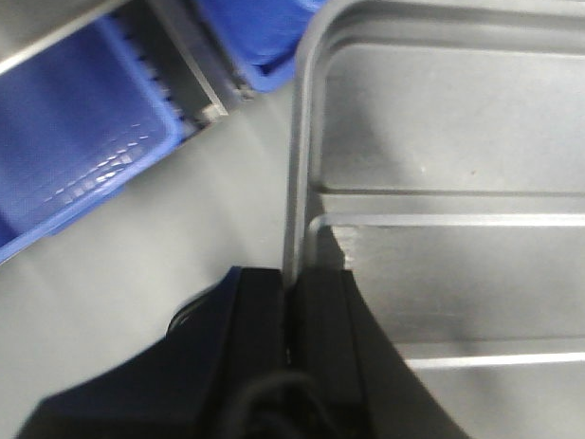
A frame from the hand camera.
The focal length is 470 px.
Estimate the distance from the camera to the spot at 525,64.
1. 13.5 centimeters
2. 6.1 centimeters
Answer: 1
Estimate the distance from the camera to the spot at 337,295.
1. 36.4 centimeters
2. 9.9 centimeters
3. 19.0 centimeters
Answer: 2
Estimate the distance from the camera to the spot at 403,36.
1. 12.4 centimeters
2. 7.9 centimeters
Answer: 1
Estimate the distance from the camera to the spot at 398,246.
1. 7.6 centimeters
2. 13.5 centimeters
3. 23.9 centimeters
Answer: 2
